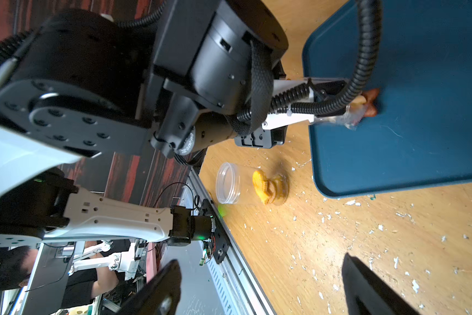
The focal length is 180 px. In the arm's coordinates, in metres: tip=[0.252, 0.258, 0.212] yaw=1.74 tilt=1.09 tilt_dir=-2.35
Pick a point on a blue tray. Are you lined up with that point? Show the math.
Blue tray: pixel (434, 128)
Going straight down, the gripper lands at: (386, 249)
Gap right in the picture ≈ 0.073 m
Gap up in the picture ≈ 0.122 m
Picture right, in the arm's axes = (cos(yaw), sin(yaw)) = (cos(1.74), sin(1.74)) = (-0.168, 0.986)
Picture up, in the arm's axes = (-sin(yaw), cos(yaw)) = (-0.986, -0.168)
Move = gap right × picture right + gap up × picture up = 0.073 × (-0.168, 0.986) + 0.122 × (-0.986, -0.168) = (-0.133, 0.051) m
Goal = tip + move = (0.252, 0.258) + (-0.133, 0.051) = (0.119, 0.309) m
Length of the move = √((-0.133)² + 0.051²) = 0.142 m
Lined up (within 0.02 m)? 0.142 ≥ 0.02, so no
